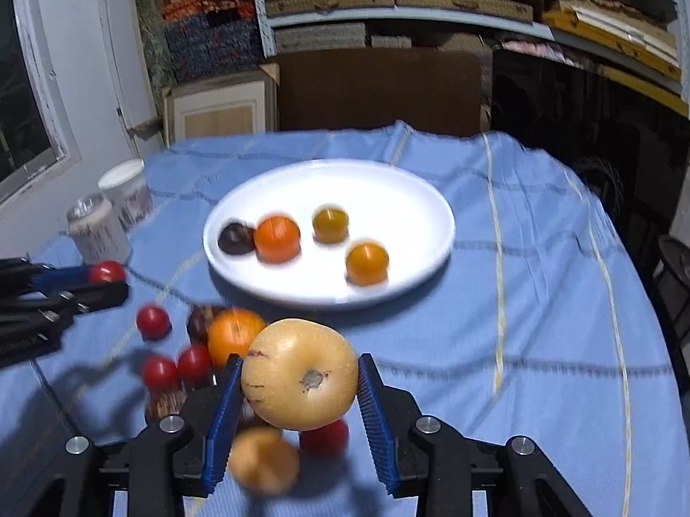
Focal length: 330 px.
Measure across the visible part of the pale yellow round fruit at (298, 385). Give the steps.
True size ≈ 3.8 cm
Edge pixels: (293, 430), (307, 320)
Size in the image = √((307 − 293)² + (430 − 320)²) = 111 px
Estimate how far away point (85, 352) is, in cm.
27.0
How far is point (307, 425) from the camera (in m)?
0.10
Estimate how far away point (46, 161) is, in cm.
105.1
